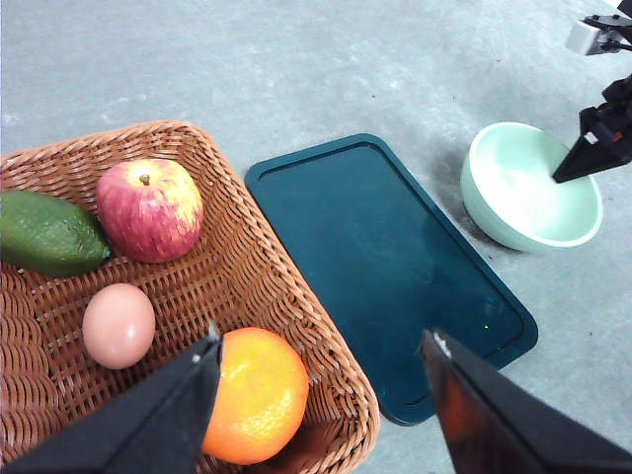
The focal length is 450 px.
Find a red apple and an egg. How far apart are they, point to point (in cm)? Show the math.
Red apple: pixel (151, 210), depth ≈ 30.5 cm
Egg: pixel (118, 324), depth ≈ 28.5 cm
Offset across the image ≈ 7.4 cm
Depth offset = 30.5 − 28.5 = 2.0 cm
Straight-line distance = √(offset across the image² + depth offset²) = √(7.4² + 2.0²) = 7.7 cm
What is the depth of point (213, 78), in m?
0.51
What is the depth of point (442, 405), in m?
0.11
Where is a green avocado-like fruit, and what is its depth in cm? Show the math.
Location: (47, 232)
Edges: (42, 273), (62, 198)
Size in pixels = √((62 − 42)² + (273 − 198)²) = 78 px
Physical size ≈ 5.3 cm
Distance from the camera = focal length × physical size / size in pixels = 450 × 5.3 / 78 = 30.6 cm
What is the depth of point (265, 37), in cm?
57.9
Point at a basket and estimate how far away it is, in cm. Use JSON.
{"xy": [297, 326], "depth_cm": 30.6}
